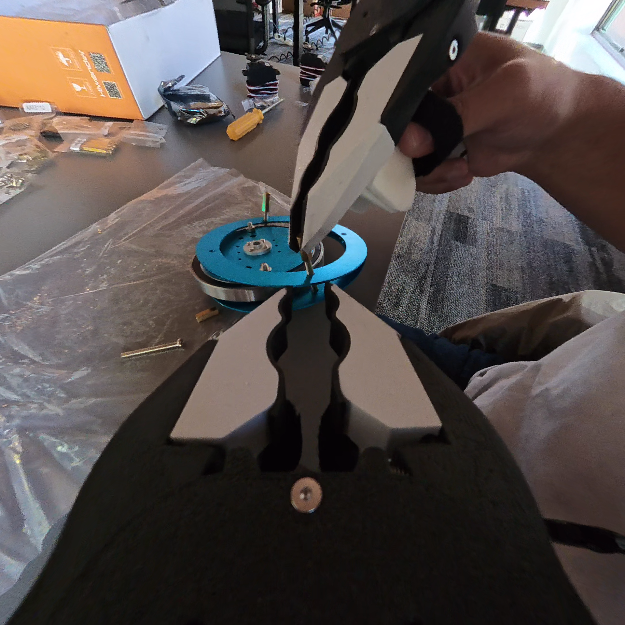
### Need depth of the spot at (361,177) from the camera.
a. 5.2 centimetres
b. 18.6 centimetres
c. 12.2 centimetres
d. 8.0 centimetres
c

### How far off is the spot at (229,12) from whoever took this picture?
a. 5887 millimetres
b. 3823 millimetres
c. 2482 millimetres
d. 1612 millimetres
d

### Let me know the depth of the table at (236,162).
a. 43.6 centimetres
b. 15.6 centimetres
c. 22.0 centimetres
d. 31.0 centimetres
d

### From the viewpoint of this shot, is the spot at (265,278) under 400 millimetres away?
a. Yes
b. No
a

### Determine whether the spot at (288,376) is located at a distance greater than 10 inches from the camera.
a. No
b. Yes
a

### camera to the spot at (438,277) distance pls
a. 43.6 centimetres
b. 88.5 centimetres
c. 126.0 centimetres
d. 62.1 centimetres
c

